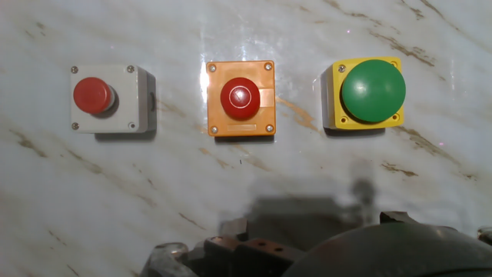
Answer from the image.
Is it the marble-patterned sheet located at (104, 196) or the orange box located at (241, 80) that's farther from the camera?
marble-patterned sheet
How wide does the hand have to open to take the green cap? I need it in millimetres. Leave out the unit.
60
Before the grasp: does the orange box located at (241, 80) fit within a 96 millimeters grip aperture?
Yep.
So how far is the orange box located at (241, 80) from the green cap located at (373, 88)? I need it in millimetres. Leave out the unit.
128
camera to the green cap distance pls
I need it in millimetres. Leave out the unit.
340
For this image, determine the depth of the yellow box located at (340, 120). I need it in millimetres. Leave out the unit.
364
